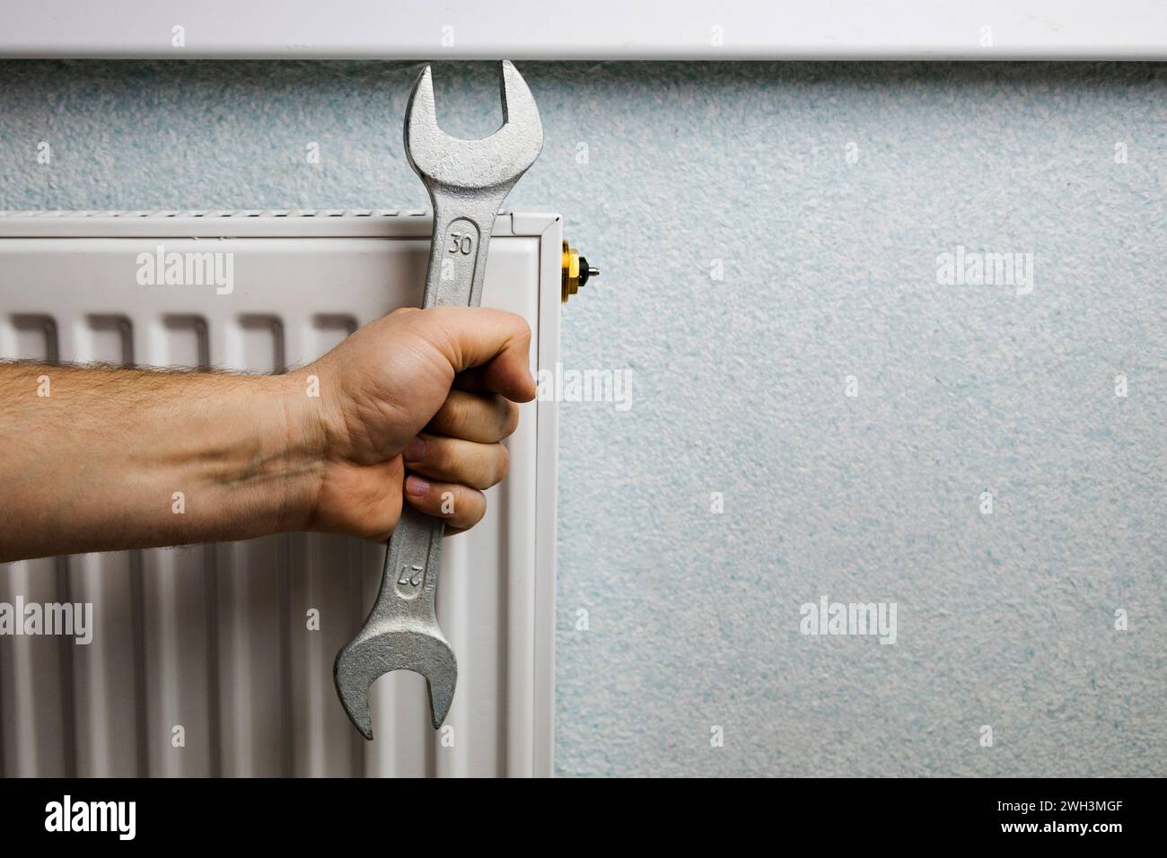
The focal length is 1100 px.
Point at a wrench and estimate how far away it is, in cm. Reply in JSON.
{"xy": [450, 284], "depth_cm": 45.5}
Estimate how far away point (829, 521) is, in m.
0.60
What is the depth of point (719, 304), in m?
0.59
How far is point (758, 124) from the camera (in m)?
0.58
